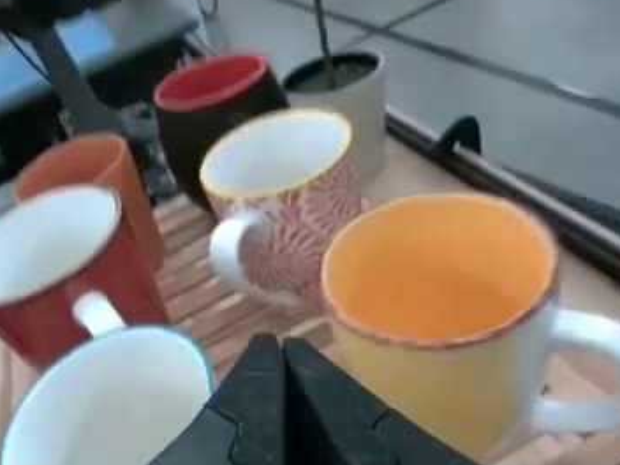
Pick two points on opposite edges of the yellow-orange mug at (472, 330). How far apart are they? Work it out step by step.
True size ≈ 11.6 cm
Edges: (370, 212), (559, 432)
Apparent size = √((559 - 370)² + (432 - 212)²) = 290 px
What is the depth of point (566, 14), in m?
2.90
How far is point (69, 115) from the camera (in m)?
0.73
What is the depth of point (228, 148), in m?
0.34
